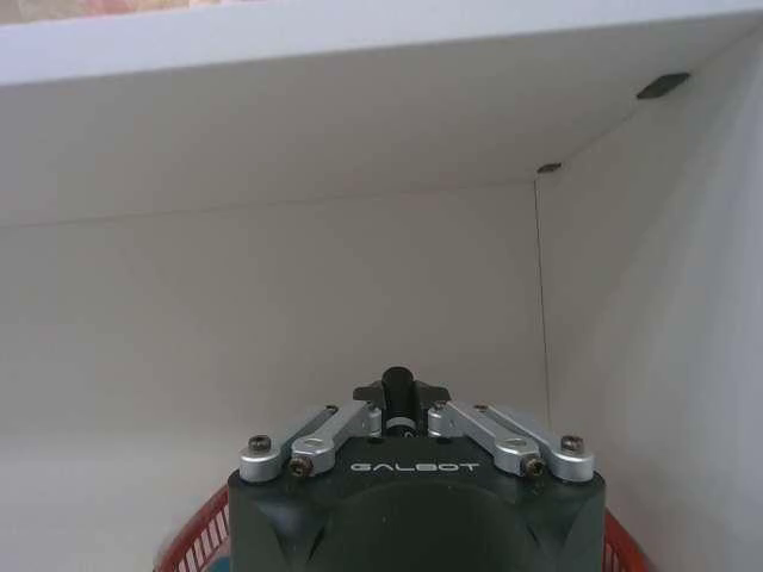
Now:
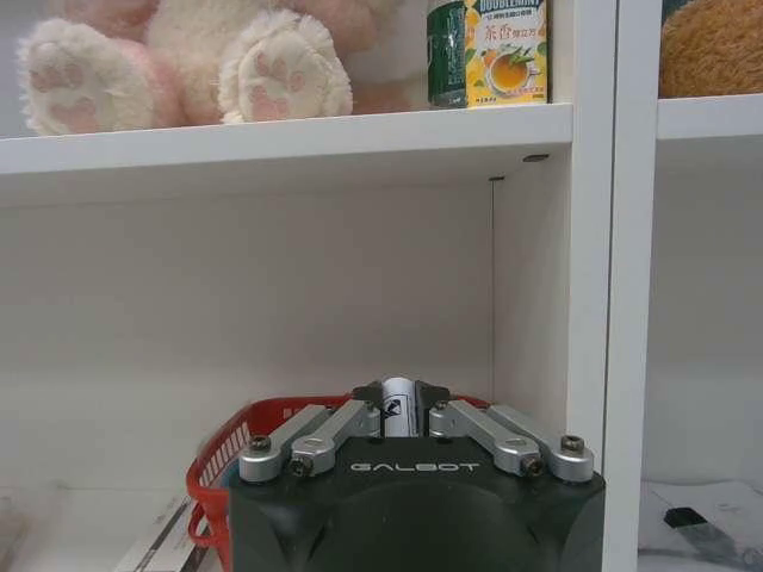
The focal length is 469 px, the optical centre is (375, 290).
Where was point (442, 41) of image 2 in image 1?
out of view
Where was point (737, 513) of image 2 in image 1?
out of view
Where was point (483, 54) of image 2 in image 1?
out of view
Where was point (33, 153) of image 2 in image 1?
out of view
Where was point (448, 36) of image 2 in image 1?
out of view
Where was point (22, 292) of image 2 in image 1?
out of view
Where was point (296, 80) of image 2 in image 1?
out of view
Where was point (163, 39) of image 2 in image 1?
out of view
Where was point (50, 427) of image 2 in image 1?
out of view
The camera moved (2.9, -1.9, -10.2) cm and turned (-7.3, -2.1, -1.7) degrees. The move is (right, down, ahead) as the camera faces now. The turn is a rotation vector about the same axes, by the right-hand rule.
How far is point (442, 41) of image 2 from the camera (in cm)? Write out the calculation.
Match in image 1: out of view, so can't triangulate
Depth by eye ≈ 30.3 cm
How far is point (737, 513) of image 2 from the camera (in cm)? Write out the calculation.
Match in image 1: out of view, so can't triangulate
Depth by eye ≈ 41.3 cm
